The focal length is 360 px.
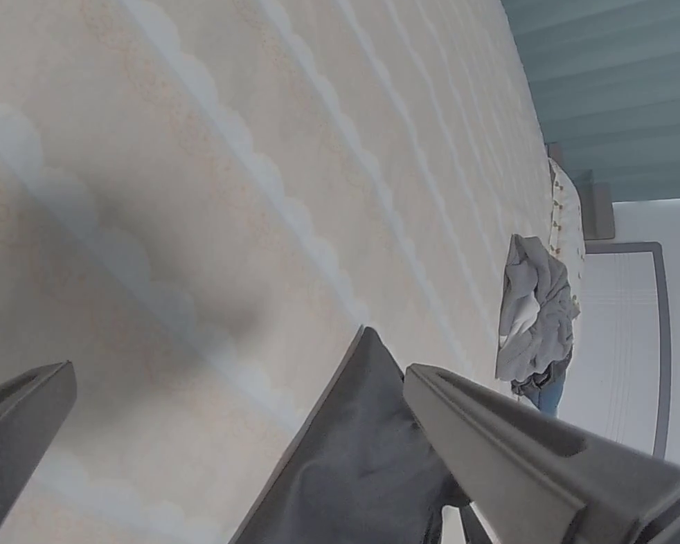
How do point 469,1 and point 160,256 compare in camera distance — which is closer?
point 160,256

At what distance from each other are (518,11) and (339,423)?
62.27 inches

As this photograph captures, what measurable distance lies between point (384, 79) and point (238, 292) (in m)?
0.203

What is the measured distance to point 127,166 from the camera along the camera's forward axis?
111 millimetres

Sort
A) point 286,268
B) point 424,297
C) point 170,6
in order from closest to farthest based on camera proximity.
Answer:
point 170,6, point 286,268, point 424,297

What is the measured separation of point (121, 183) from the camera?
0.110 metres

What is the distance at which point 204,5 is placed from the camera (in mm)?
127

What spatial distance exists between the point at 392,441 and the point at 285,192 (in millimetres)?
195

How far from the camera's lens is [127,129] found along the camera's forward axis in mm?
108

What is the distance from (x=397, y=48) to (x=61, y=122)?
27.9 centimetres

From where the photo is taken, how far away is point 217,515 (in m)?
0.159

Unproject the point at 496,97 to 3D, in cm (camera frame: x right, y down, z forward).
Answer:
(29.3, -29.1, 59.3)

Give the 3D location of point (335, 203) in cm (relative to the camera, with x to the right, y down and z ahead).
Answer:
(-0.2, -4.0, 21.3)

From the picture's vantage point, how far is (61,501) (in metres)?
0.098

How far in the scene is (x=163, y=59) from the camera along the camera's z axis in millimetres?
116

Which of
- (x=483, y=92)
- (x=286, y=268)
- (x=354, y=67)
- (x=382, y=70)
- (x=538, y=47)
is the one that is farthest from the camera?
(x=538, y=47)

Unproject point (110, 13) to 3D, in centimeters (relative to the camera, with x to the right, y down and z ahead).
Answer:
(-8.3, -9.7, 9.4)

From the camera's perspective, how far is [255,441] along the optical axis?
0.577 ft

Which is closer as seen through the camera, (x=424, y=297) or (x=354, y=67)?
(x=354, y=67)

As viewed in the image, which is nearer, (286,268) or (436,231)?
(286,268)

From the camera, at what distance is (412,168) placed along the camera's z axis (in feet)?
0.967

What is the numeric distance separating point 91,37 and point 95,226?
72mm

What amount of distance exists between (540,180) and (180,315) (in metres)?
1.155
